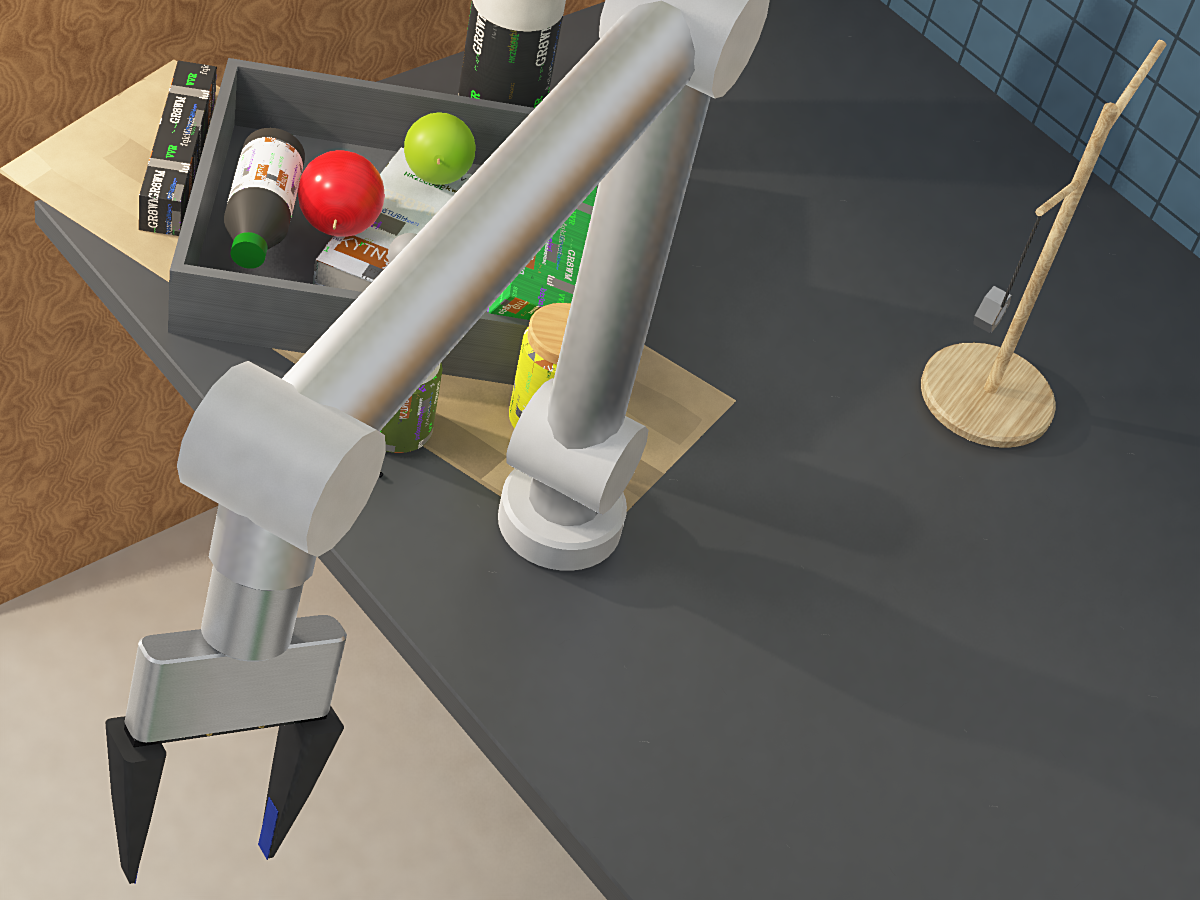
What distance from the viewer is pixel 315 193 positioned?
75.19 inches

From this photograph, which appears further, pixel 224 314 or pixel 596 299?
pixel 224 314

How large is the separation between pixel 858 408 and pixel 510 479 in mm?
364

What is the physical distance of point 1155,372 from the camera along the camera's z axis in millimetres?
2070

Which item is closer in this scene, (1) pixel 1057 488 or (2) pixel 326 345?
(2) pixel 326 345

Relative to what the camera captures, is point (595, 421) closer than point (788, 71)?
Yes

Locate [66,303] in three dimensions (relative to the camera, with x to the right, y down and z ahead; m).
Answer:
(-0.623, -0.171, 2.506)

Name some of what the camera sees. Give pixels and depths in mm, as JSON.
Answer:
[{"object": "bottle", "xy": [263, 194], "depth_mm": 1879}, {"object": "nut", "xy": [991, 310], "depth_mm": 1805}]

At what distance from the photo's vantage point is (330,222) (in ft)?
6.30

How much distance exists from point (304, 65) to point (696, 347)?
29.73 inches

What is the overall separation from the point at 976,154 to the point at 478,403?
2.214 ft

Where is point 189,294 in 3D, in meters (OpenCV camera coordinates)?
(-0.355, -0.134, 1.855)

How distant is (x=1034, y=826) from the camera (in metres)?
1.69

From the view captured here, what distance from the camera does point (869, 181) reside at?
2195 millimetres

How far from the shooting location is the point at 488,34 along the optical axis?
6.640ft

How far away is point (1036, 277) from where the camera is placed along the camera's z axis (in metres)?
1.89

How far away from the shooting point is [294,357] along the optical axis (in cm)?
189.5

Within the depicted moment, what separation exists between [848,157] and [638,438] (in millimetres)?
614
